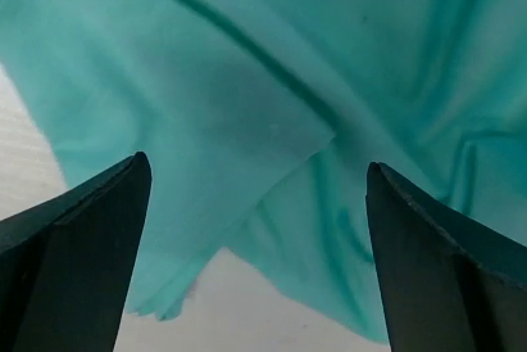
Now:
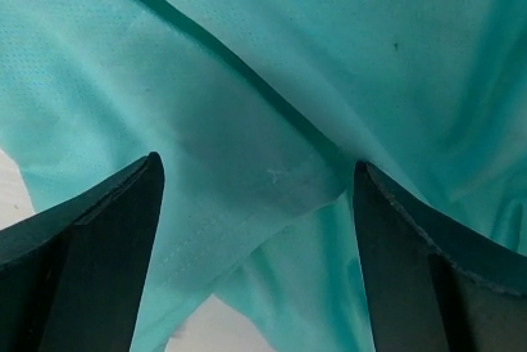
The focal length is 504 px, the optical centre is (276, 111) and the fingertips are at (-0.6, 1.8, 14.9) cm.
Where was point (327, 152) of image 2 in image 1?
[318, 107]
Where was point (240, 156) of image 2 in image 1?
[247, 115]
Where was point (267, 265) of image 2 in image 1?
[268, 216]
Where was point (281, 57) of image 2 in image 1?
[277, 31]
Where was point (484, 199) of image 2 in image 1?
[444, 143]
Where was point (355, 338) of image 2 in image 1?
[345, 275]
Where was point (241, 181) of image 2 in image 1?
[248, 136]
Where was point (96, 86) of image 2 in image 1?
[123, 65]
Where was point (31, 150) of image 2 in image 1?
[63, 128]
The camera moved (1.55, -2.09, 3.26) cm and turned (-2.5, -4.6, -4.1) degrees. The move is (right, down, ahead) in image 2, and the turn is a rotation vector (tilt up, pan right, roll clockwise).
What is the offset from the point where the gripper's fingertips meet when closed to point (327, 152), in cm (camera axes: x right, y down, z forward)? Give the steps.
Same point in image 1: (318, 107)
Lens distortion: small
Corrected for the turn = (318, 107) rotated by (2.5, 4.6, 4.1) degrees = (360, 89)
Shift in y = 89 - 152 = -63 px
Pixels from centre = 89 - 111 = -22 px
Depth = (focal length · move down - pixels from centre · move ahead) / shift = (504 · (-2.09) - (-22) · 3.26) / (-63) = (-1053.36 - (-71.72)) / (-63) = -981.64 / (-63) = 15.6 cm
Right of the camera = (x - centre x) · depth / focal length = (327 - 276) · 15.6 / 504 = 1.6 cm
Down from the camera = (y - centre y) · depth / focal length = (152 - 111) · 15.6 / 504 = 1.3 cm
Offset = (right, down, depth) - fingertips = (1.6, 1.3, 15.6) - (-0.6, 1.8, 14.9) = (2.2, -0.5, 0.7) cm
Between the fingers? maybe
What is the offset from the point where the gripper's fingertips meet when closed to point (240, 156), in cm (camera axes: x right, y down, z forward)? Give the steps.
Same point in image 1: (247, 115)
Lens distortion: small
Corrected for the turn = (247, 115) rotated by (2.5, 4.6, 4.1) degrees = (288, 92)
Shift in y = 92 - 156 = -64 px
Pixels from centre = 92 - 111 = -19 px
Depth = (focal length · move down - pixels from centre · move ahead) / shift = (504 · (-2.09) - (-19) · 3.26) / (-64) = (-1053.36 - (-61.94)) / (-64) = -991.42 / (-64) = 15.5 cm
Right of the camera = (x - centre x) · depth / focal length = (240 - 276) · 15.5 / 504 = -1.1 cm
Down from the camera = (y - centre y) · depth / focal length = (156 - 111) · 15.5 / 504 = 1.4 cm
Offset = (right, down, depth) - fingertips = (-1.1, 1.4, 15.5) - (-0.6, 1.8, 14.9) = (-0.5, -0.4, 0.6) cm
Between the fingers? maybe
